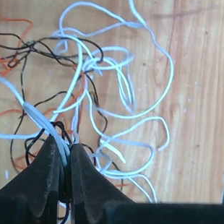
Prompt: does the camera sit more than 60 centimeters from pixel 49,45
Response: No

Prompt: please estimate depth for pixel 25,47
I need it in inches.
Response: 11.3 inches

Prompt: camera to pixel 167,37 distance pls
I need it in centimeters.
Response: 29.8 centimeters

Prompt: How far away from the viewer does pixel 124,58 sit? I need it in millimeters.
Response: 297 millimeters

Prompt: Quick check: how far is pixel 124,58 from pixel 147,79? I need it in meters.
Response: 0.029 meters

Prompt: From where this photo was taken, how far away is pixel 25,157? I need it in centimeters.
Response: 29.6 centimeters

